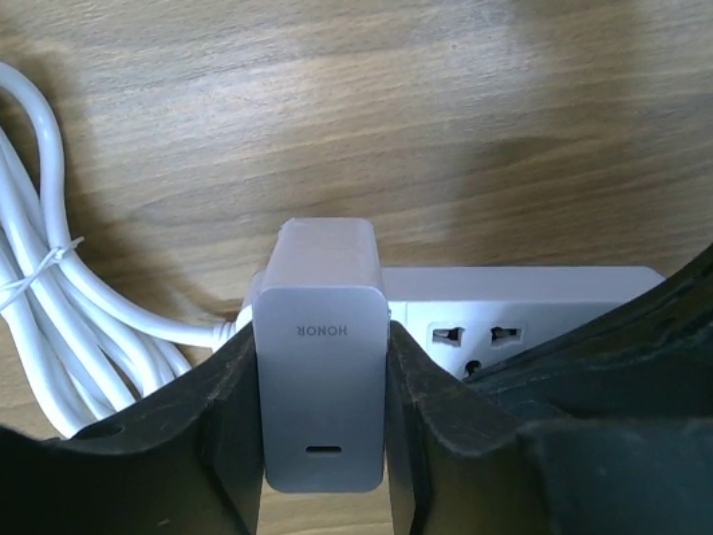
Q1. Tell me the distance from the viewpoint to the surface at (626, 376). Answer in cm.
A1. 13.5

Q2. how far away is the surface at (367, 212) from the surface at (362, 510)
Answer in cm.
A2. 14.1

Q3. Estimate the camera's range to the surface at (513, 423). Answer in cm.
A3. 7.7

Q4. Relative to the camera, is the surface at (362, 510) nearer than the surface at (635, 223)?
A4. no

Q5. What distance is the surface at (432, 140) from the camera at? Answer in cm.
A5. 18.3

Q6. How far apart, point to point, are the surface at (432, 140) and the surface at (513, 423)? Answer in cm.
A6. 12.5

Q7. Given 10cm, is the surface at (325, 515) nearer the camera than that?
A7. no

